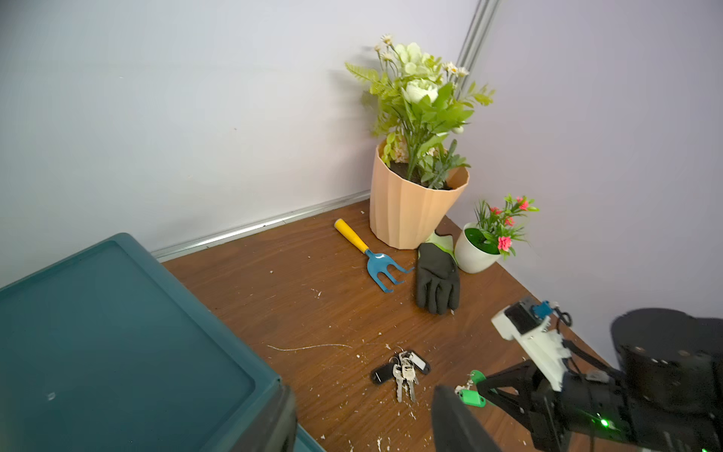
To grasp the silver key at (x=397, y=369), the jaws have to slide right.
The camera sees the silver key at (x=397, y=369) at a depth of 16.8 inches.
